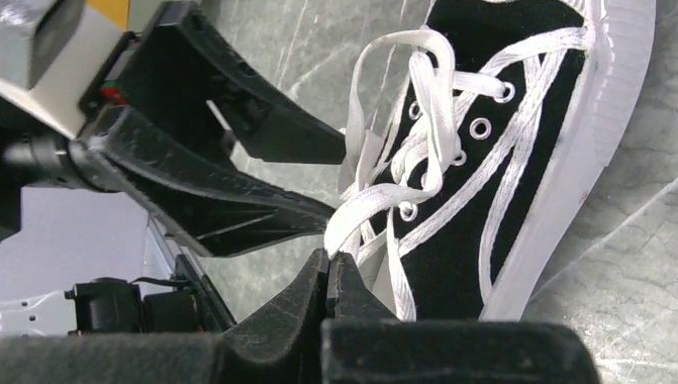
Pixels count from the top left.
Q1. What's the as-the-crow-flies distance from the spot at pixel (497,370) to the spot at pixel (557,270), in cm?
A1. 18.6cm

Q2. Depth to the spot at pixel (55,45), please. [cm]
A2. 16.6cm

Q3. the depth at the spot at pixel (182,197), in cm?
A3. 21.3cm

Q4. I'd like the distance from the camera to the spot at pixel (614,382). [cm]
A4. 17.3cm

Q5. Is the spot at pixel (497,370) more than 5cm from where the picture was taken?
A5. no

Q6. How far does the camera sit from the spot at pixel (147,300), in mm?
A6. 525mm

